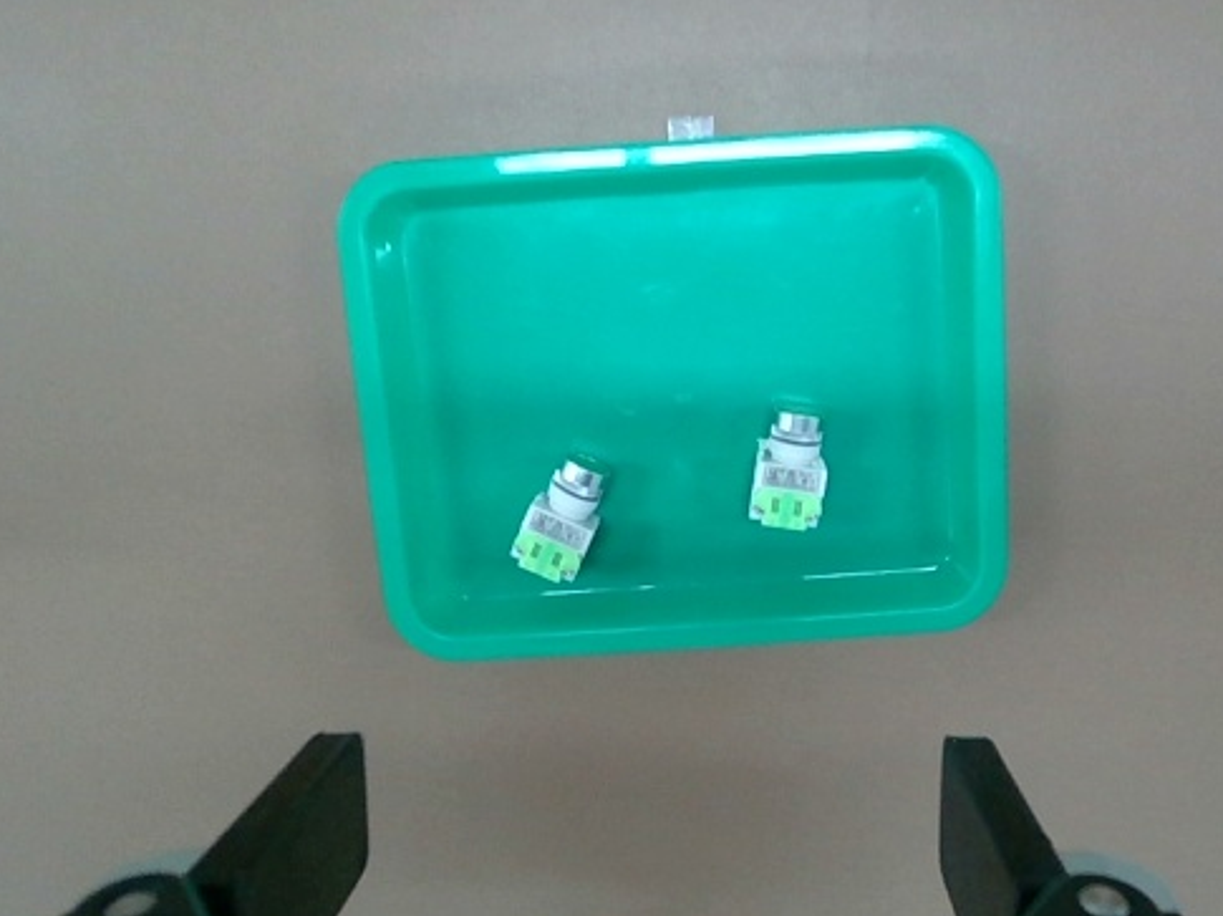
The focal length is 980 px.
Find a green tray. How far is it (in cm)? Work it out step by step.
Position in the image: (619, 304)
Edge pixels: (361, 415), (1006, 374)
Size in the image = sqrt((1006 - 361)**2 + (415 - 374)**2) = 646 px
Real size ~ 33.4 cm
Depth = focal length * real size / size in the image = 980 * 33.4 / 646 = 50.7 cm
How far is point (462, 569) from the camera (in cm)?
54.8
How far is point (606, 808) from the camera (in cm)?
57.4
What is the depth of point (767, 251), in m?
0.520
